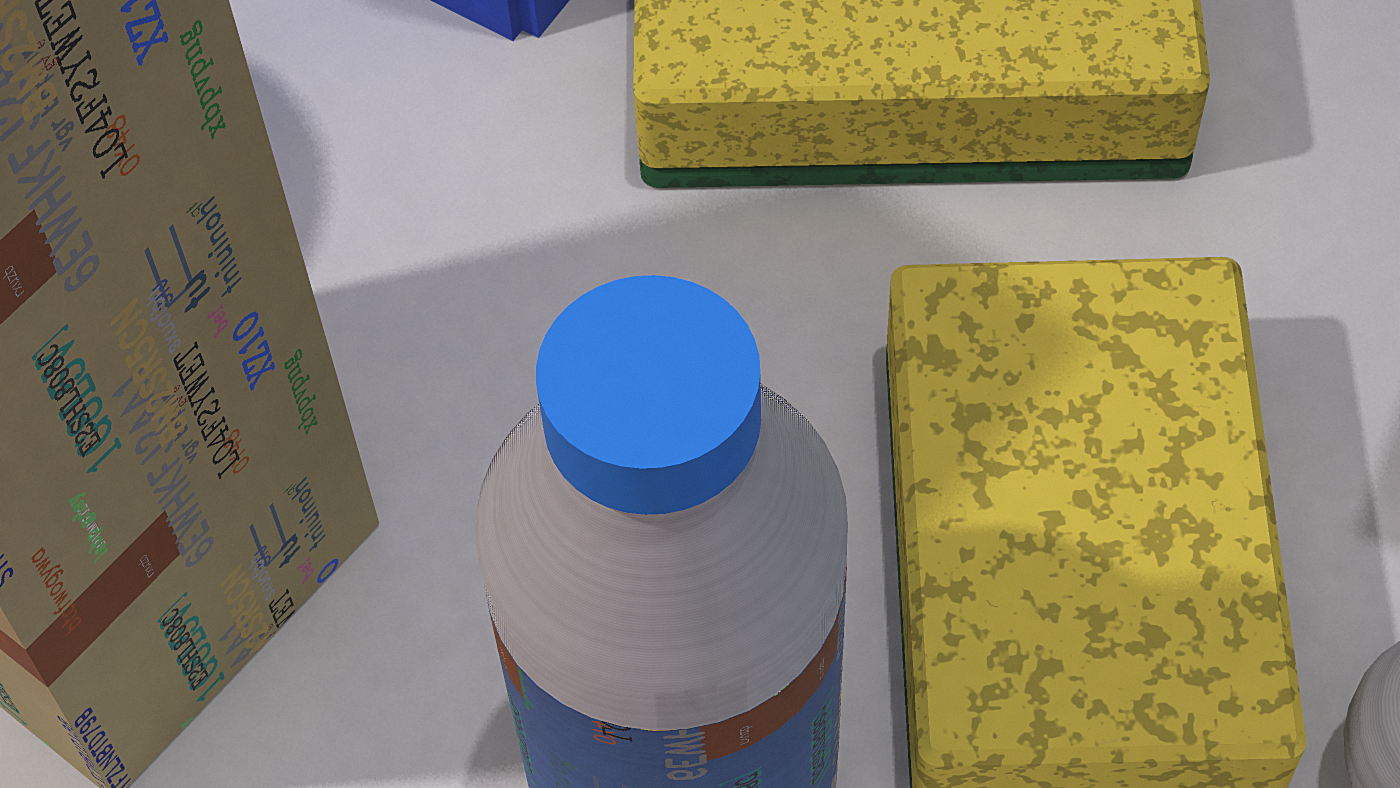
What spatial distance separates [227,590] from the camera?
464 mm

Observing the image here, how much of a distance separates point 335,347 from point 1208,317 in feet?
0.56

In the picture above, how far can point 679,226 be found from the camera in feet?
1.75

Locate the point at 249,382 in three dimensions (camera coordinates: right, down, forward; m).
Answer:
(-0.073, -0.002, 0.430)

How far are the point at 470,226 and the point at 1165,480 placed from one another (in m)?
0.15

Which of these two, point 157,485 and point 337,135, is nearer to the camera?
point 157,485

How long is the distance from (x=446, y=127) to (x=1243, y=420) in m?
0.18

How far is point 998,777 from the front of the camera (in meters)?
0.45

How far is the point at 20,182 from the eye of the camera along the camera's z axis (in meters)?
0.35

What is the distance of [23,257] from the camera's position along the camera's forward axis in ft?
1.18

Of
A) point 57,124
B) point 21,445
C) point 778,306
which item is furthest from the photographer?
point 778,306

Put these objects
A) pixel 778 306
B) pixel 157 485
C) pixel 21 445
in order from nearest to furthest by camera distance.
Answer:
pixel 21 445, pixel 157 485, pixel 778 306

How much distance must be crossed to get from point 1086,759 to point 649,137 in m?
0.16

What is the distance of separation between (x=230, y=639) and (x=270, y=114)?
0.417 ft

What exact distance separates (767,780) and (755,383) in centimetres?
9.1

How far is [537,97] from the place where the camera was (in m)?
0.55

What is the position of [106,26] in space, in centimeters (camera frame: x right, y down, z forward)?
(-7.8, -4.8, 34.6)

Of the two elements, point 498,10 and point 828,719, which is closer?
point 828,719

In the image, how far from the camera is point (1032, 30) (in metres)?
0.52

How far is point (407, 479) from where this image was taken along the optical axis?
0.51 m

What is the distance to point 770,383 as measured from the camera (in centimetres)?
51.5

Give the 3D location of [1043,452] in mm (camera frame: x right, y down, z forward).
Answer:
(61, 10, 470)

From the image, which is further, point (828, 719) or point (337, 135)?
point (337, 135)
